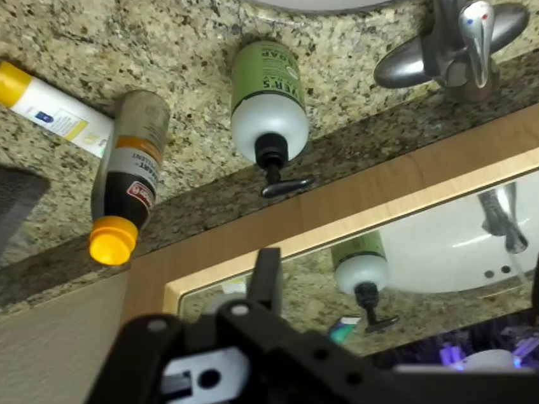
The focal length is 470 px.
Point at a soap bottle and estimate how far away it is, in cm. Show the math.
Location: (268, 114)
Endpoints: (231, 125), (305, 112)
Apparent span = √((305 − 231)² + (125 − 112)²) = 75 px
Real span ≈ 6.2 cm
Depth = focal length × real span / apparent span = 470 × 6.2 / 75 = 38.9 cm
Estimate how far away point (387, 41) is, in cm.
47.2
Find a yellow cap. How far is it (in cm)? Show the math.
Location: (112, 236)
Endpoints: (105, 264), (119, 217)
Apparent span = √((119 − 105)² + (264 − 217)²) = 49 px
Real span ≈ 3.9 cm
Depth = focal length × real span / apparent span = 470 × 3.9 / 49 = 37.4 cm
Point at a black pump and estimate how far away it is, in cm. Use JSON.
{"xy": [271, 142], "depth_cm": 36.9}
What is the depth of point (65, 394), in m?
0.465
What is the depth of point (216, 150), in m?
0.548
